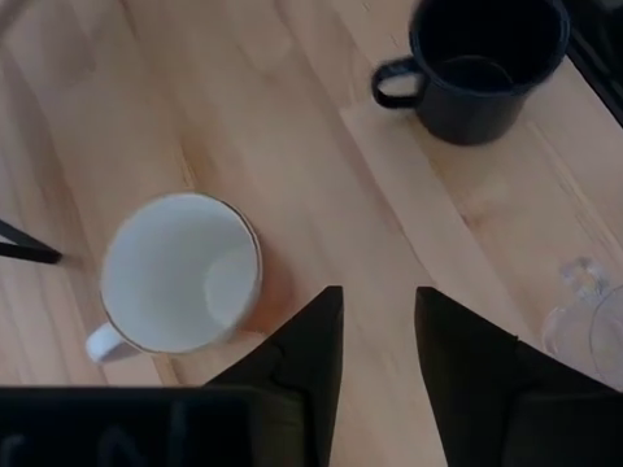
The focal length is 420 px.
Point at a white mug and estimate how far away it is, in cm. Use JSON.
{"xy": [179, 275], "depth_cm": 23.5}
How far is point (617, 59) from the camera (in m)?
0.348
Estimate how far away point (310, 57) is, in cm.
38.5
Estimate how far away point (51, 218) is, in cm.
37.8
